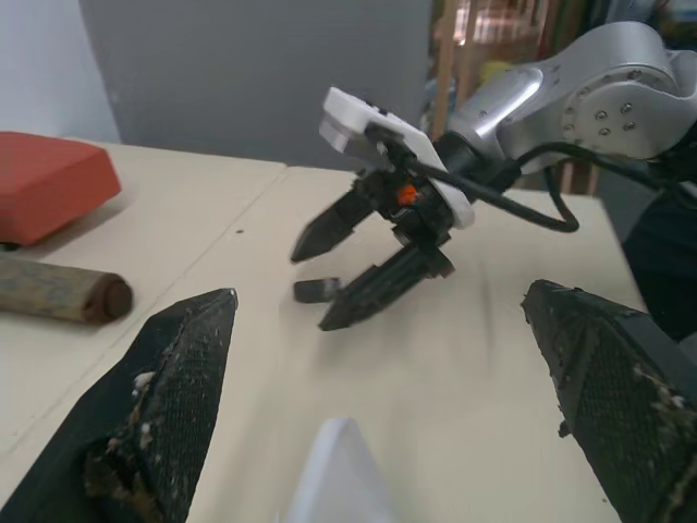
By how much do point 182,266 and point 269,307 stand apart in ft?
0.368

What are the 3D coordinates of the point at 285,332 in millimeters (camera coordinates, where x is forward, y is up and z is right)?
(310, -48, -44)

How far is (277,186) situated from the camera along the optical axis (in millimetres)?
538

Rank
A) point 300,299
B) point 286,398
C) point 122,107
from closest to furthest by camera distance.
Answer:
point 286,398 < point 300,299 < point 122,107

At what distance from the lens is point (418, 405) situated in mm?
260

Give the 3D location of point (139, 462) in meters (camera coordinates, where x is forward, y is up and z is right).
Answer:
(0.058, -0.027, -0.028)

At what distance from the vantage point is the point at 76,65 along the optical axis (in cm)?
69.8

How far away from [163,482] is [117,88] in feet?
2.989

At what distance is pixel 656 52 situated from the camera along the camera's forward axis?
23.1 cm

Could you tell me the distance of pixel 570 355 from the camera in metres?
0.083

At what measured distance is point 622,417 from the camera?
68 mm

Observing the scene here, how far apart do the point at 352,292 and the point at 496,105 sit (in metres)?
0.153

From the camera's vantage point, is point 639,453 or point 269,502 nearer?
point 639,453

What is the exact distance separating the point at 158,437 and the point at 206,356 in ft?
0.069

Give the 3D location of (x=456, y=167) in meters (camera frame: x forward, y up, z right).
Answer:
(0.277, 0.064, 0.071)

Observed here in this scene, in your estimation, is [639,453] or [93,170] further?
[93,170]

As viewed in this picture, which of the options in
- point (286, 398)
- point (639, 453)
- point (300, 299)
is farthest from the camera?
point (300, 299)

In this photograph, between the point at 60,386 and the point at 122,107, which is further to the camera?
the point at 122,107

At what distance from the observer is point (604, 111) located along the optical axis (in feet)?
0.794

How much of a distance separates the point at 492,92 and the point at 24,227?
41.8cm

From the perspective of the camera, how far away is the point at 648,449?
63mm

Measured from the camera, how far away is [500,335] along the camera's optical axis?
309mm

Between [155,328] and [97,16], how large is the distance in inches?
34.86
